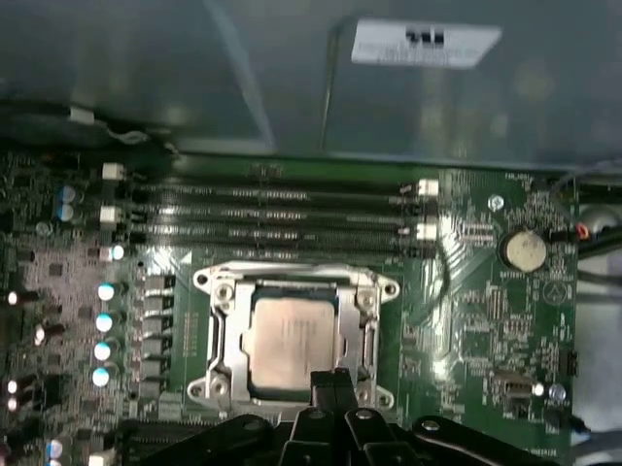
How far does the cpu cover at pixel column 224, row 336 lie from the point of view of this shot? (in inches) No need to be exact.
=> 7in.
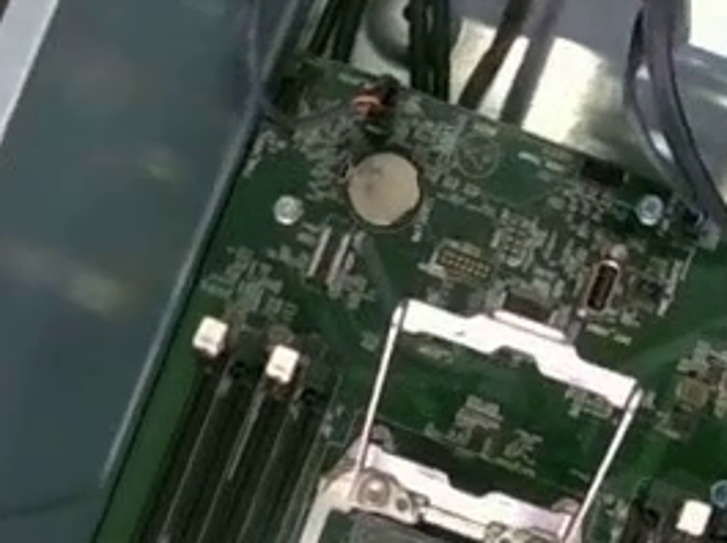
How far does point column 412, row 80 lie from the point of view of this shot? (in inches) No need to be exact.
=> 13in.
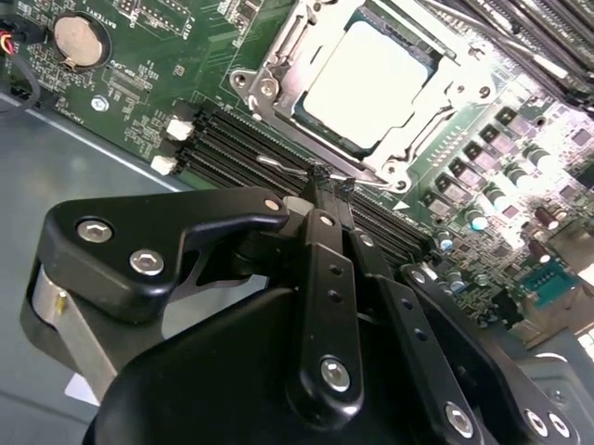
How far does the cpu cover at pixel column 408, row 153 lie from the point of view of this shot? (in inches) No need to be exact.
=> 7in.
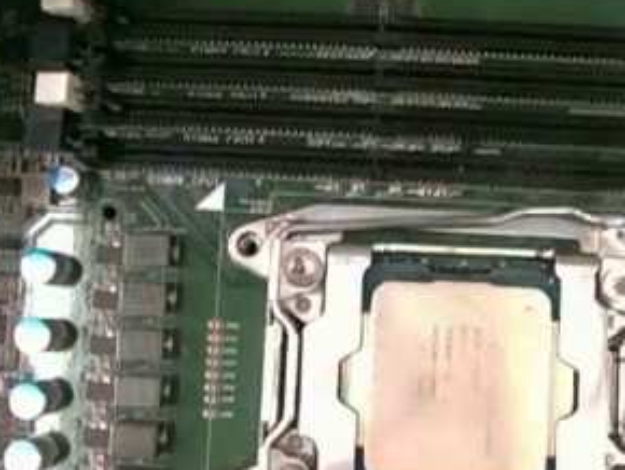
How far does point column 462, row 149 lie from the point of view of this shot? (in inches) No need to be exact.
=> 8in.
